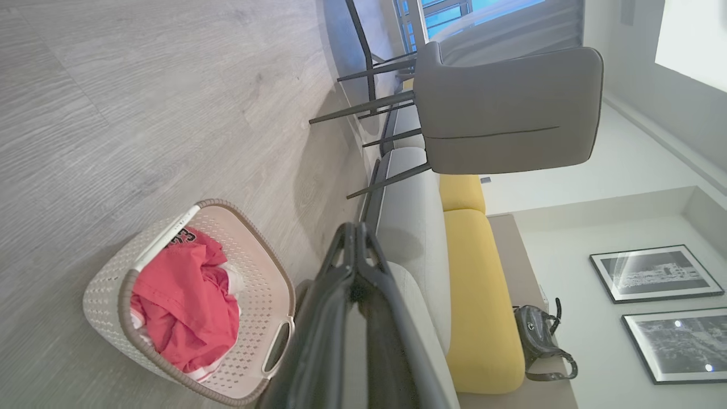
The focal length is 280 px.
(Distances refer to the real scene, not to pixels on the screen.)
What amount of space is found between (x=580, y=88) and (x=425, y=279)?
2.483ft

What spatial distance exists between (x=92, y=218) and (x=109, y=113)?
0.175m

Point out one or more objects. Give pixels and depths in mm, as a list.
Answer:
- grey chair (506, 108): 858 mm
- handbag (539, 341): 1493 mm

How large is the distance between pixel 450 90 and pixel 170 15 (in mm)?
789

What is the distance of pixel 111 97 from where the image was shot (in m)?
0.444

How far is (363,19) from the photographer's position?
81.65 inches

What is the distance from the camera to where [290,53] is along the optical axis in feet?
3.325

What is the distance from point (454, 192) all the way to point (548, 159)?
1330 millimetres

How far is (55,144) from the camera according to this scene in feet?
1.194

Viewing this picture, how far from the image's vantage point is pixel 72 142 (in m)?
0.383

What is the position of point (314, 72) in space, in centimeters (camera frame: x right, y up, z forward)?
(-19.7, 51.2, 117.8)

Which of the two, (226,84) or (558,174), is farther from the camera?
(558,174)

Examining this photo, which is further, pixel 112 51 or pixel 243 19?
pixel 243 19

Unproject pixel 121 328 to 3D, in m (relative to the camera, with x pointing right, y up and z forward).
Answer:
(-0.265, -0.151, 0.293)

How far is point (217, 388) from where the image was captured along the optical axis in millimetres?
427

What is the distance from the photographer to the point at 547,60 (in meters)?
0.764

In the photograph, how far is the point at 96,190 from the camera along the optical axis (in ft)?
1.318

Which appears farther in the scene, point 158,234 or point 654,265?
point 654,265
